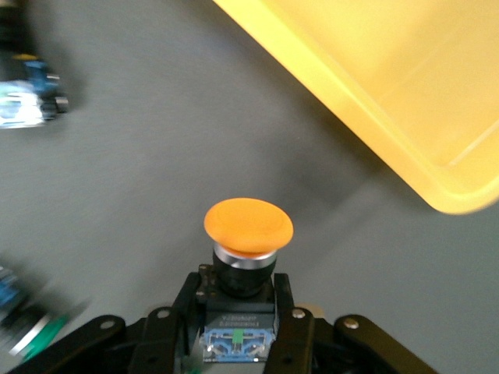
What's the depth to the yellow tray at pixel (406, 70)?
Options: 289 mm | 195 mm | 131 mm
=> 195 mm
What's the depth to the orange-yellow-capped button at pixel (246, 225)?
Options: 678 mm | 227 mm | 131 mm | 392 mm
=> 131 mm
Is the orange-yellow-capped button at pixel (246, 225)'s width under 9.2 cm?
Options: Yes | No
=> Yes
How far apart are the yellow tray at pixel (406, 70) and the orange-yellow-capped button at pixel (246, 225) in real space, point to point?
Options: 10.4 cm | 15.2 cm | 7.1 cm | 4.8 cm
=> 15.2 cm
